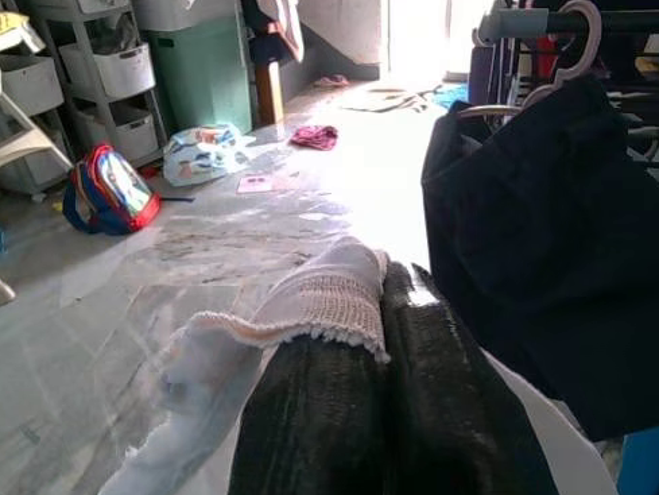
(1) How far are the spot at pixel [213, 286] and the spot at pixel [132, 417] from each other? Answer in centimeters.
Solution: 49.0 centimeters
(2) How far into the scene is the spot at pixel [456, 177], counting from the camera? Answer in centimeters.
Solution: 58.4 centimeters
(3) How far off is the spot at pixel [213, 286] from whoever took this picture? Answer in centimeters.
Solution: 161.0 centimeters
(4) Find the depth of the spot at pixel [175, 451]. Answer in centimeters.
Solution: 9.5 centimeters
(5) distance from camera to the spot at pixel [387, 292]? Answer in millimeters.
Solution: 82 millimeters
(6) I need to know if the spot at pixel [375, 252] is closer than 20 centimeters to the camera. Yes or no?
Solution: Yes
